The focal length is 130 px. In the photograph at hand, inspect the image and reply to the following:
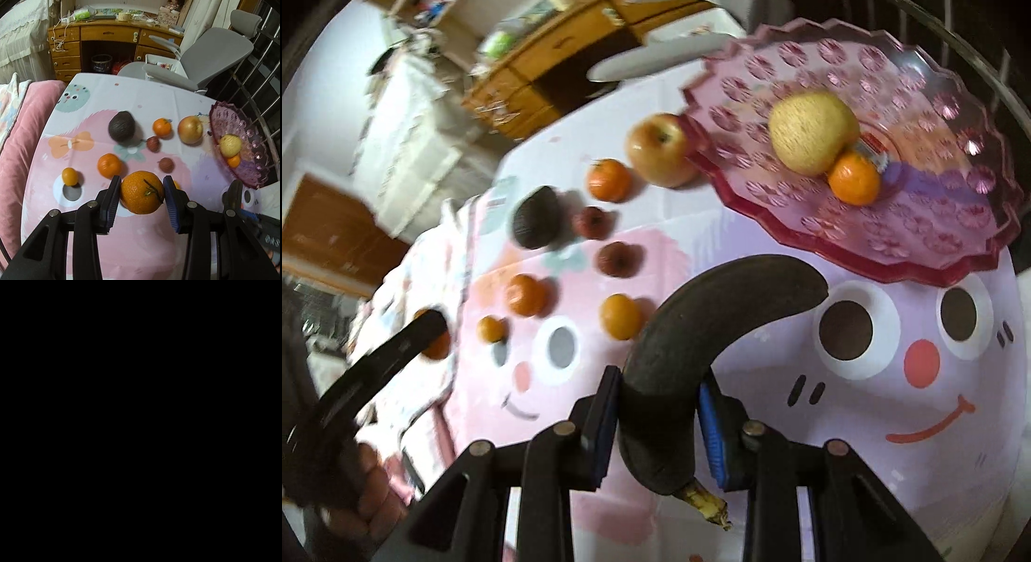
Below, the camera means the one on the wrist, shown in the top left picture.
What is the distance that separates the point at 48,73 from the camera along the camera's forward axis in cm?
103.8

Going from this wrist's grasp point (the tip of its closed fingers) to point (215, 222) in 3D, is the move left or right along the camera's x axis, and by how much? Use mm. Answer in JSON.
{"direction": "right", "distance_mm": 47}

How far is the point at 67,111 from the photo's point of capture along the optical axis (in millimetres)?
308

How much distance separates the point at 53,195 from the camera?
0.20 metres

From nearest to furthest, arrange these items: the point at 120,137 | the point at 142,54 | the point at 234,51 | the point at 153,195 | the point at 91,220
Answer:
the point at 91,220 < the point at 153,195 < the point at 120,137 < the point at 234,51 < the point at 142,54

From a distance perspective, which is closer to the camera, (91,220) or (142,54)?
(91,220)

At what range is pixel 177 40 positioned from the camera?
81.1cm

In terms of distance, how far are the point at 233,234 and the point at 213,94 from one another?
1.01 m

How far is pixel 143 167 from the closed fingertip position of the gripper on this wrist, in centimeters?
14.3

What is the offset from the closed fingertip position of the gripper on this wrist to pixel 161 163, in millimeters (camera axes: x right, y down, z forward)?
(42, 7, 134)

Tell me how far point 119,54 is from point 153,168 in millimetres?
1513

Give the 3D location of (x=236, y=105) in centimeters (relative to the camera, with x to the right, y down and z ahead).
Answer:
(55.8, -20.6, 60.2)

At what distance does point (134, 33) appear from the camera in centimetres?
79.6

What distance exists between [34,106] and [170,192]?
63.6 cm

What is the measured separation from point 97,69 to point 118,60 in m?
0.28

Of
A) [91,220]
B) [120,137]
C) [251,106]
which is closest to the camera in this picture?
[91,220]

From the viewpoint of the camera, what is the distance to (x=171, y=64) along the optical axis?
0.81m

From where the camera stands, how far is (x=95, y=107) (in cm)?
32.8

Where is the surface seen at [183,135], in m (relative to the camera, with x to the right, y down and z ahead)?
(0.099, -0.010, 0.292)

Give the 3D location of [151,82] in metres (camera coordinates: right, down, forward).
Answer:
(0.038, -0.196, 0.423)

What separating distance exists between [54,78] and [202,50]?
1.45m

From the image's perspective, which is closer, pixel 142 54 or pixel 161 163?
pixel 161 163

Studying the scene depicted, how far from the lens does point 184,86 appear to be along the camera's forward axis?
448 millimetres

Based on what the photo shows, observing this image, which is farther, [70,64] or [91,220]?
[70,64]

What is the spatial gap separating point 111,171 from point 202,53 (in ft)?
2.52

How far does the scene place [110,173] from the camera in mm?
225

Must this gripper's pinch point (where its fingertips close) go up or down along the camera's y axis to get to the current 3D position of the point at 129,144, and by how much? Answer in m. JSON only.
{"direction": "up", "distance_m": 0.031}
